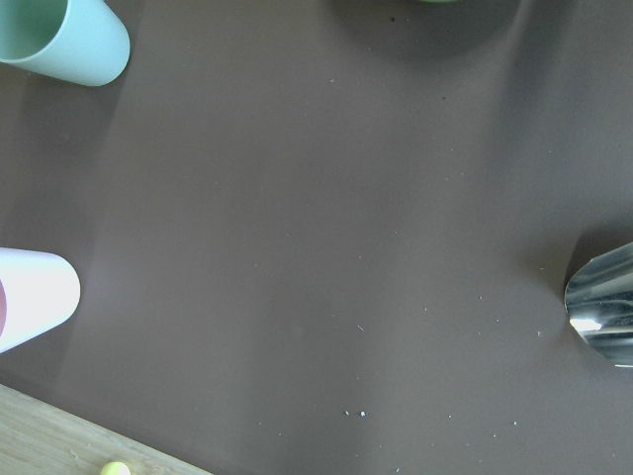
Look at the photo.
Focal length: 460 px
(1) How far is point column 27, row 429 from where the picture was taken?
a: 0.715 m b: 0.360 m
Solution: b: 0.360 m
(2) How much is the distance from point column 27, row 429 to point column 232, row 97?
a: 0.306 m b: 0.150 m
Solution: a: 0.306 m
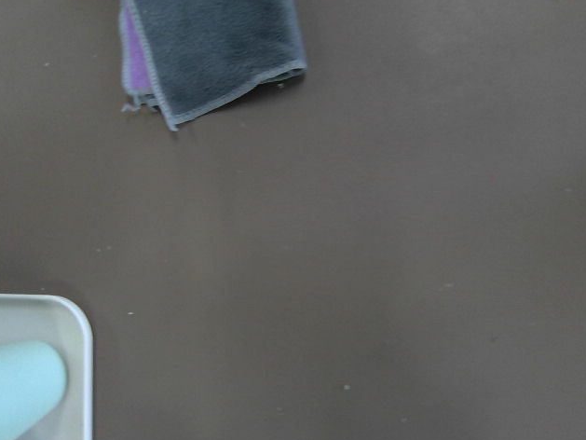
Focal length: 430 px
(3) How far is point column 497, row 207 from where the picture was taken?
a: 0.272 m b: 0.144 m c: 0.076 m d: 0.040 m
Solution: a: 0.272 m
(4) How much is the distance from point column 164, row 64 to point column 497, row 207?
a: 0.244 m b: 0.123 m
Solution: a: 0.244 m
